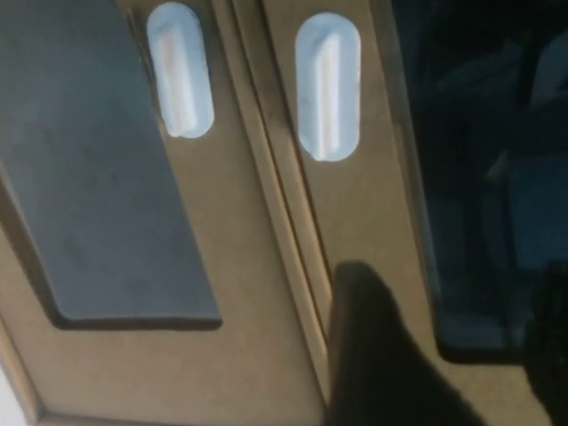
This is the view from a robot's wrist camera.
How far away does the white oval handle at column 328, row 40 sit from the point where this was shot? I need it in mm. ~159 mm
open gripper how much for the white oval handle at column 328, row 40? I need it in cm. ~1.5 cm
